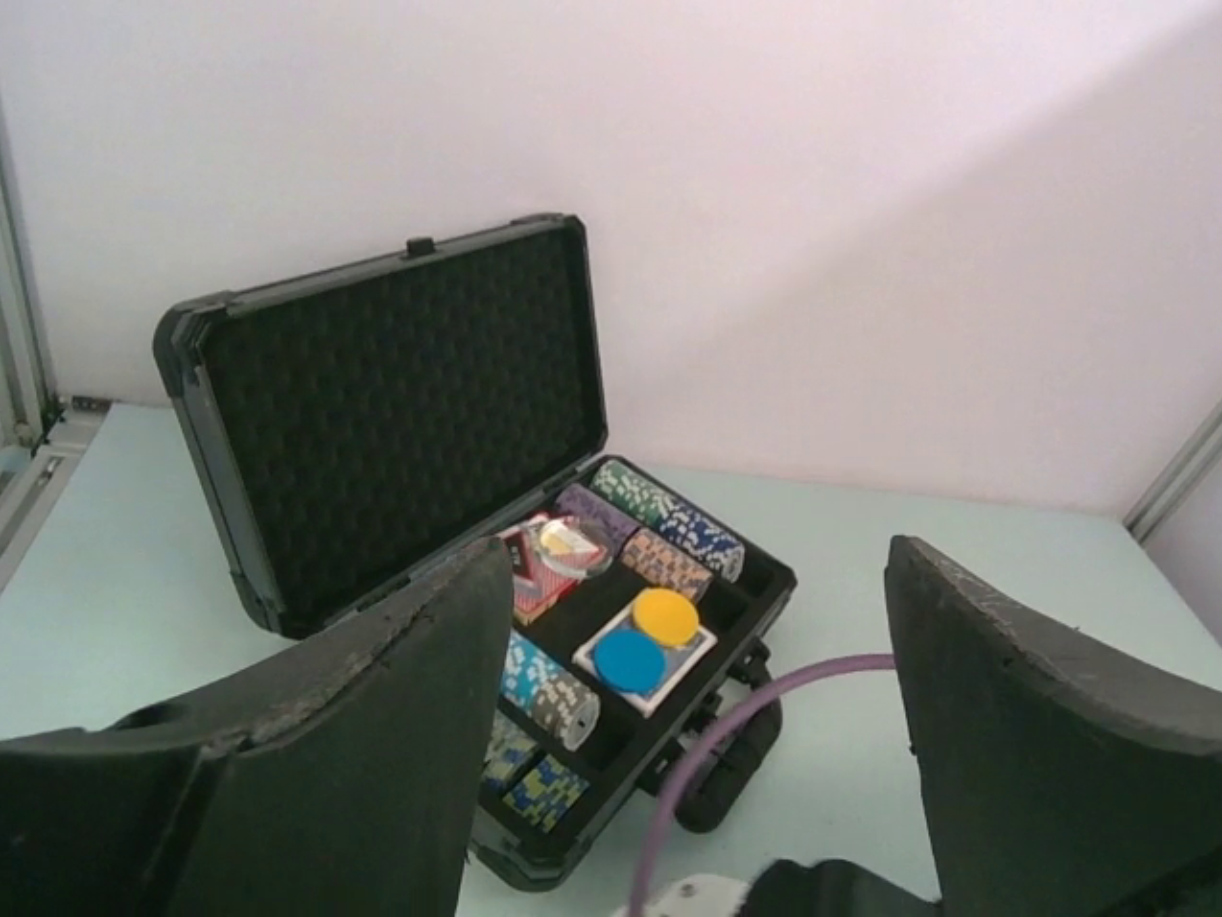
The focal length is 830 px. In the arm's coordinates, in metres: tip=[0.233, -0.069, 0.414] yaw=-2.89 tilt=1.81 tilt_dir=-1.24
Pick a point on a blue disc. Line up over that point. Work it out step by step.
Blue disc: at (626, 653)
Going straight down, the gripper lands: below the picture
Error right in the picture ≈ 0.049 m
Error up in the picture ≈ 0.269 m
Picture right, in the arm's axes = (cos(yaw), sin(yaw)) = (cos(-2.89), sin(-2.89)) = (-0.969, -0.249)
Picture up, in the arm's axes = (-sin(yaw), cos(yaw)) = (0.249, -0.969)
Move = error right × picture right + error up × picture up = 0.049 × (-0.969, -0.249) + 0.269 × (0.249, -0.969) = (0.019, -0.273) m
Goal = tip + move = (0.233, -0.069) + (0.019, -0.273) = (0.252, -0.342) m
Length of the move = √(0.019² + (-0.273)²) = 0.274 m
Lined up before moving (within 0.02 m)? 0.274 ≥ 0.02, so no
